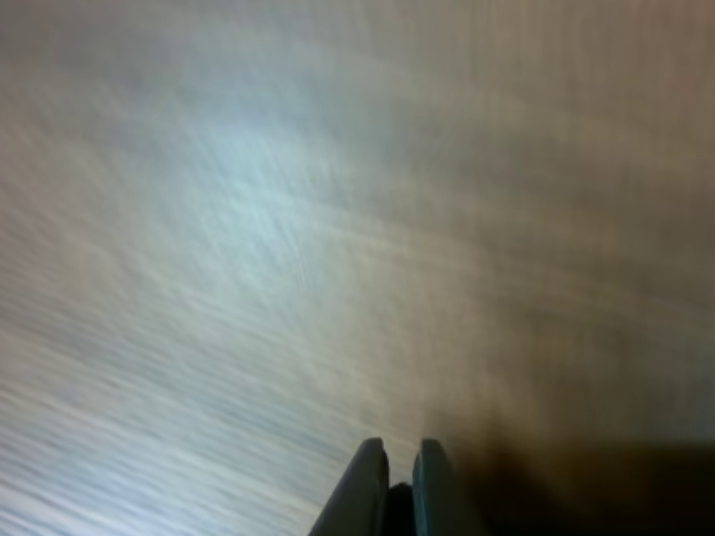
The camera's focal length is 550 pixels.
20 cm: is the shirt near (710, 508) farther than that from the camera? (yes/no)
no
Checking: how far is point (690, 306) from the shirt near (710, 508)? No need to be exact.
5 cm
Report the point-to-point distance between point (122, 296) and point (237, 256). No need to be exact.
3 cm
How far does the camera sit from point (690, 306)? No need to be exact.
12 cm
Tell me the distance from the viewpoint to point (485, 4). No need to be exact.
13 cm
